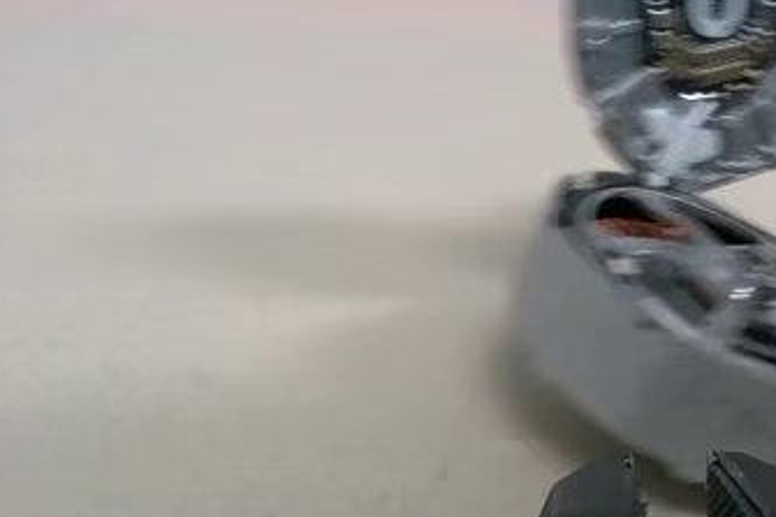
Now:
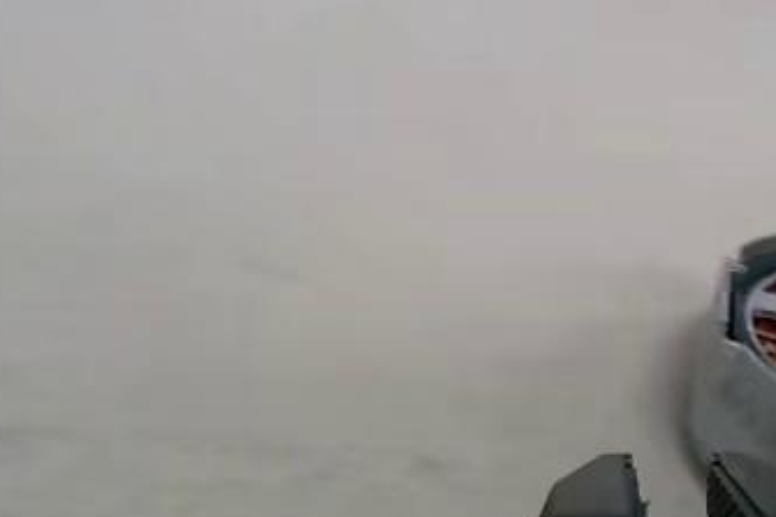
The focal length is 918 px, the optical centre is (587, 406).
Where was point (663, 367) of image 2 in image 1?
hidden
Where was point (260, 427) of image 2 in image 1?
out of view
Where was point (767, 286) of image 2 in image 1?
moved
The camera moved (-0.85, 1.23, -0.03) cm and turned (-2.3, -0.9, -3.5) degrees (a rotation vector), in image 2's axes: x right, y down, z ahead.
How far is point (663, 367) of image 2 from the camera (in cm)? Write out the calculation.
Match in image 1: hidden, so can't triangulate
Estimated depth ≈ 19.1 cm
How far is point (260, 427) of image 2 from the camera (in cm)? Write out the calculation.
Match in image 1: out of view, so can't triangulate
Estimated depth ≈ 15.1 cm
